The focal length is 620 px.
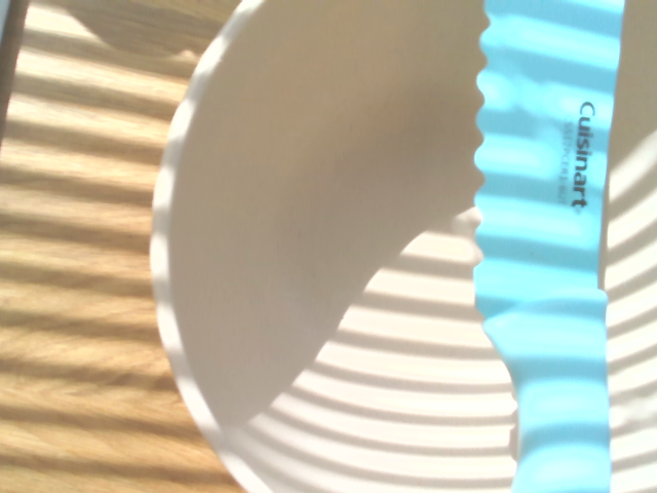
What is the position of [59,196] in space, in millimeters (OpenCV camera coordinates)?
(-105, -20, 245)

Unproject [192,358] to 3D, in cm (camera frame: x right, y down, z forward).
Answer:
(-3.8, 3.1, 17.4)

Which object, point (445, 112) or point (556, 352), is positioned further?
point (445, 112)

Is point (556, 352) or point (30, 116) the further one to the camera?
point (30, 116)

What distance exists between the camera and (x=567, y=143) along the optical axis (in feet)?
0.574

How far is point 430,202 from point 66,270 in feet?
0.493

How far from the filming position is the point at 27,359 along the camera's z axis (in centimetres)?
24.2

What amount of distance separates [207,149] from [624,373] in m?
0.183

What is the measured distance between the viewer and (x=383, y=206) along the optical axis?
26.1 cm

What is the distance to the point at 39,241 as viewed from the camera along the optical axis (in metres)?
0.244

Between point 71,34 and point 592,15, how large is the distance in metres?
0.190

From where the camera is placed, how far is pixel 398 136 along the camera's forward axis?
0.258 meters

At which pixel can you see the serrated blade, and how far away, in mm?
(544,205), 173 mm

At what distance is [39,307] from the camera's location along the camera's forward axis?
0.799 feet

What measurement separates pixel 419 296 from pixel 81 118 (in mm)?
154

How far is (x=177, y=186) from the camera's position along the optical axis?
0.168 m

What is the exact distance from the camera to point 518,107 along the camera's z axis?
0.173 metres
